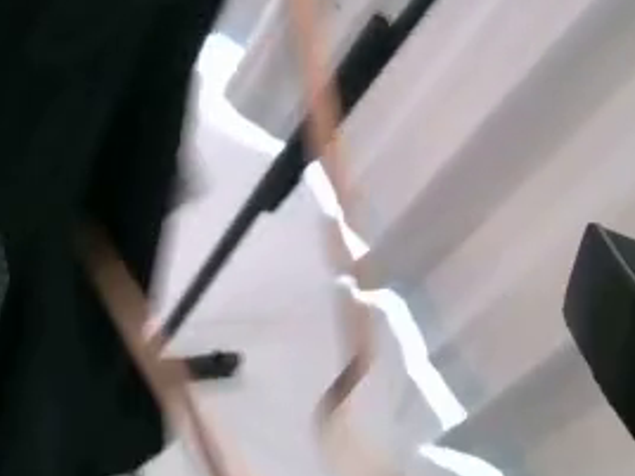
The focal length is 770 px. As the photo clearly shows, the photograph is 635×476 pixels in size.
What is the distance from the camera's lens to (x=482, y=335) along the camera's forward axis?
5.536ft

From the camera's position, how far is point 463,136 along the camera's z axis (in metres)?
1.715

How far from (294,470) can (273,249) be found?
1.704 feet

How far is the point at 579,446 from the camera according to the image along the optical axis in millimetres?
1517

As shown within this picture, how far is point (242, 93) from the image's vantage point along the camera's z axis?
6.566 feet

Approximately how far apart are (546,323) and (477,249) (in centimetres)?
22.6

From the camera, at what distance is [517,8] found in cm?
159.7

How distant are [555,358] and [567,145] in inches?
16.04

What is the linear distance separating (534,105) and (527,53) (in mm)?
104

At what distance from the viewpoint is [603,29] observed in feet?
4.748

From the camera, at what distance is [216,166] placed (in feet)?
5.784

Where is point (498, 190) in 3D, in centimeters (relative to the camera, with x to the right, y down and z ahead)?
(37.1, -9.7, 165.1)

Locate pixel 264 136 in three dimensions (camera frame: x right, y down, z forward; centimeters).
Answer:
(-13.9, -25.3, 192.6)

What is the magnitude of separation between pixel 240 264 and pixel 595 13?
0.816m

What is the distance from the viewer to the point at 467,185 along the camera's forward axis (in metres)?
1.701

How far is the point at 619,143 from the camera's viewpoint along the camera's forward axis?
1.446 m

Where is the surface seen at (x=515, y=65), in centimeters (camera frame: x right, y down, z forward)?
(39.0, -34.6, 160.3)

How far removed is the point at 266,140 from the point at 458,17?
20.78 inches
